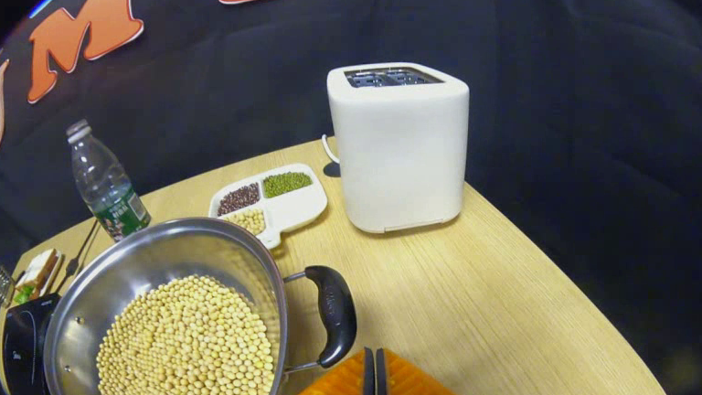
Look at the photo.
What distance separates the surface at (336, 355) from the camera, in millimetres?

120mm, roughly.

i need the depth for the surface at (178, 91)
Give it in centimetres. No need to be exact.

It's 48cm away.

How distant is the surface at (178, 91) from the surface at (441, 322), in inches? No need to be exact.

About 24in, straight-line.

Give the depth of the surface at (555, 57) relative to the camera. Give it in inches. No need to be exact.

Around 16in.

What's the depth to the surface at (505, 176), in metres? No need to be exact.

Looks like 0.62m.

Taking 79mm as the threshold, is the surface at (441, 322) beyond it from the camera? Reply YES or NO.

YES.

